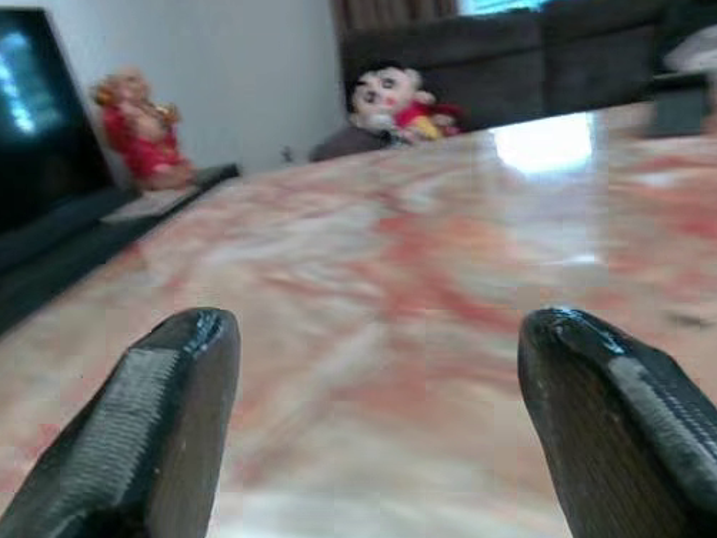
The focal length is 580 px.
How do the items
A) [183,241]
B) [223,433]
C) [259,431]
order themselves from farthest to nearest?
1. [183,241]
2. [259,431]
3. [223,433]

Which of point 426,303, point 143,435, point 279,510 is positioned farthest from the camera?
point 426,303

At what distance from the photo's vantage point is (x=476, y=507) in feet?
0.772

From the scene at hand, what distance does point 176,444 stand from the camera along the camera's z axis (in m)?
0.062

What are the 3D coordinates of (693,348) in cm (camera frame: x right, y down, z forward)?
(16.9, 4.0, 29.6)

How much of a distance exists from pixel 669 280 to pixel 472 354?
144 mm

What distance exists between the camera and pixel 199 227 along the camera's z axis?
2.570 feet

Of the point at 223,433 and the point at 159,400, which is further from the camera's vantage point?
the point at 223,433

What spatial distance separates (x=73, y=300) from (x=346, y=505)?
1.603ft

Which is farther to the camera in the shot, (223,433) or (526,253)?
(526,253)

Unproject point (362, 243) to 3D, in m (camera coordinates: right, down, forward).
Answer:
(0.002, -0.026, 0.572)

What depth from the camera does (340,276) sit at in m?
0.504

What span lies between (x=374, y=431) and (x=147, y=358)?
0.239 metres

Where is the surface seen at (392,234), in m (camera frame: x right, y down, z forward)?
(0.031, -0.035, 0.575)

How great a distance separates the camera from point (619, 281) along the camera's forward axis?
38.9 cm

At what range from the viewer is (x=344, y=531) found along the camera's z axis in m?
0.239

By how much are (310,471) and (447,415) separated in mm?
75

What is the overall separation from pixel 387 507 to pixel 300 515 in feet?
0.128

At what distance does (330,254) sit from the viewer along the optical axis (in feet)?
1.843

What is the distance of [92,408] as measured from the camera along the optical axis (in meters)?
0.064

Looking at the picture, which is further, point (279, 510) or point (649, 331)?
point (649, 331)

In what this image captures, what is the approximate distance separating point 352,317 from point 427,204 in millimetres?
255

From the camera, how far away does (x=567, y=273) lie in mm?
415
